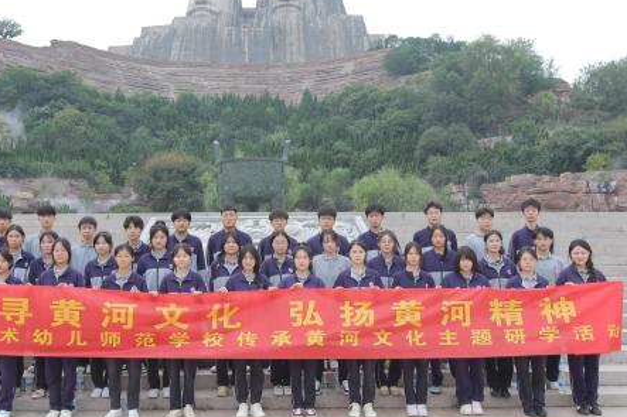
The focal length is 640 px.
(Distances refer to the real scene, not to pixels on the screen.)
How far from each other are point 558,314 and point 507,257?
2.07 ft

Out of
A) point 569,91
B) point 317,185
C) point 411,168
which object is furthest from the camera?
point 569,91

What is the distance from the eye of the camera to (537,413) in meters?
4.96

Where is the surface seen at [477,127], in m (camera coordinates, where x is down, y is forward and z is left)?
(-4.50, 36.71, -9.11)

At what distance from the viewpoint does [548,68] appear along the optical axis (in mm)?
40557

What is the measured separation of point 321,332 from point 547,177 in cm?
2298

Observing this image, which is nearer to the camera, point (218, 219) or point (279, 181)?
point (218, 219)

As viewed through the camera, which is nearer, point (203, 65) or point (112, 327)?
point (112, 327)

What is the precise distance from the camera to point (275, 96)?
47237mm

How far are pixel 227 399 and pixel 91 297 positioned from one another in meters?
1.34

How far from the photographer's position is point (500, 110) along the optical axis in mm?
36657

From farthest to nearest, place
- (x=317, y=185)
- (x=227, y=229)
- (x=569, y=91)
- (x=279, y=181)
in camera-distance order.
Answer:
(x=569, y=91)
(x=317, y=185)
(x=279, y=181)
(x=227, y=229)

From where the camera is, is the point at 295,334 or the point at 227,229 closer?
the point at 295,334

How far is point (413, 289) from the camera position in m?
5.09

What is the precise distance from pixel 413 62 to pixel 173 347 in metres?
43.3

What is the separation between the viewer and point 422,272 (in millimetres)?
5266

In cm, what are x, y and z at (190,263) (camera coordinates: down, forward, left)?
(45, 519, 101)

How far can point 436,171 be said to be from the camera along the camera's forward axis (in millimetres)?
27453

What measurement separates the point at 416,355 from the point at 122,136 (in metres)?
32.4

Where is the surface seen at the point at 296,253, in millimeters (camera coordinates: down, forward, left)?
(361, 5119, 138)

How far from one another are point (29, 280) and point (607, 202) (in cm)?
2351

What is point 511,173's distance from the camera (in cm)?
2718

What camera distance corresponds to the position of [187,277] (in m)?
5.01
